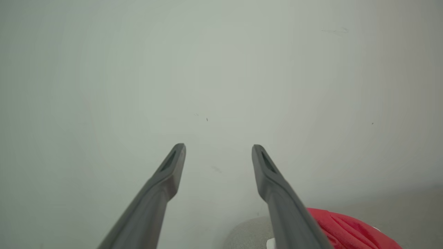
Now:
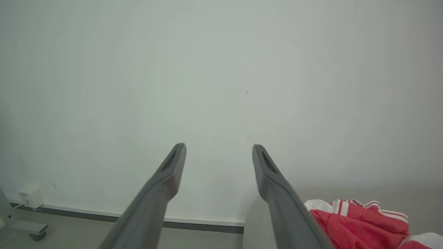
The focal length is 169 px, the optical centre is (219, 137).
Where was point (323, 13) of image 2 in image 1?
[270, 45]
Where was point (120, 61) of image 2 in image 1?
[65, 94]
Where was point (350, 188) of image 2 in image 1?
[323, 209]
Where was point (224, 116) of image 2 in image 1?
[186, 146]
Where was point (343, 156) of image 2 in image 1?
[309, 176]
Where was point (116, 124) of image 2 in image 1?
[59, 165]
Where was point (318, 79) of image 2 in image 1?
[274, 104]
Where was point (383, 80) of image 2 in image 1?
[333, 101]
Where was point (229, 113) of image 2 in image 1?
[191, 144]
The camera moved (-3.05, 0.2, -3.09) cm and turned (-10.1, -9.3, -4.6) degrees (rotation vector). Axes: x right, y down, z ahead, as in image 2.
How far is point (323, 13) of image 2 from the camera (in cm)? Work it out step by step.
Match in image 1: (270, 45)
Lens distortion: too large to triangulate
Depth ≈ 41.6 cm
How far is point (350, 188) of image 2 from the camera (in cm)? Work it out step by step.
Match in image 1: (323, 209)
Lens distortion: too large to triangulate
Depth ≈ 58.6 cm
